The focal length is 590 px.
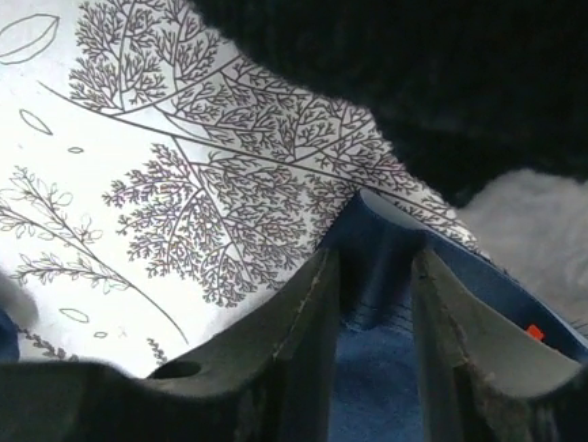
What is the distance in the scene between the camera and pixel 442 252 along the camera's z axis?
0.147 metres

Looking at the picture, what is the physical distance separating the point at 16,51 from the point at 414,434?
144 mm

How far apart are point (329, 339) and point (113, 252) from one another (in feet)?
0.237

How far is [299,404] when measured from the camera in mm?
88

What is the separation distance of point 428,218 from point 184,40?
7.1cm

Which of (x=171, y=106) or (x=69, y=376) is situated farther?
(x=171, y=106)

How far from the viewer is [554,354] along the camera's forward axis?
79 mm

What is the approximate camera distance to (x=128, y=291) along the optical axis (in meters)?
0.175

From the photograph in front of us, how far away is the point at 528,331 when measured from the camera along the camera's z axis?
0.148 m

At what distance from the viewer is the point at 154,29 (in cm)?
13.6

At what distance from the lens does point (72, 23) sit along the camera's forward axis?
5.47 inches

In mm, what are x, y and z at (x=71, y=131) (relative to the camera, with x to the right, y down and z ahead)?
(-54, -22, 153)

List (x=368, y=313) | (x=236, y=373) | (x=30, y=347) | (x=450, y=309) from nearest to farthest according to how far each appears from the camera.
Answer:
(x=236, y=373), (x=450, y=309), (x=368, y=313), (x=30, y=347)

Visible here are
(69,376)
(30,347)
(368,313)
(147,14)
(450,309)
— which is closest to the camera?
(69,376)

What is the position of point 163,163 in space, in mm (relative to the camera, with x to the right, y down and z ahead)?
(-32, -14, 152)

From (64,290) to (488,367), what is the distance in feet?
0.454

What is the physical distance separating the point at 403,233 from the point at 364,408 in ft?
0.180

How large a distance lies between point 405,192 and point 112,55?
0.076m

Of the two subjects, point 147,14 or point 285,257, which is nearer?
point 147,14

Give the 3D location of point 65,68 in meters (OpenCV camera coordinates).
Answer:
(-0.053, -0.036, 0.145)

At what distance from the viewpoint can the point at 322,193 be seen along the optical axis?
148 mm

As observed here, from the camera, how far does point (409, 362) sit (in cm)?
16.3

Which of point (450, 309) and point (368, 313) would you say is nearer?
point (450, 309)
